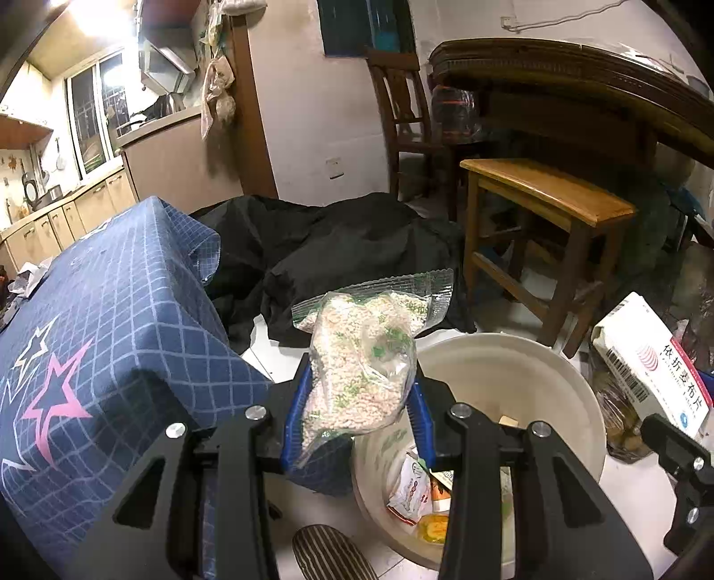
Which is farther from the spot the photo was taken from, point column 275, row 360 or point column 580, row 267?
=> point column 275, row 360
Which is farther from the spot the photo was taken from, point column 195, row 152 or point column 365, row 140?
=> point column 365, row 140
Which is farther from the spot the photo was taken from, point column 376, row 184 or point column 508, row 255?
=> point column 376, row 184
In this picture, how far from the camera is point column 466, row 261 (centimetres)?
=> 67.1 cm
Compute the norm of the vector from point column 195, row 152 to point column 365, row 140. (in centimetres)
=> 83.3 cm
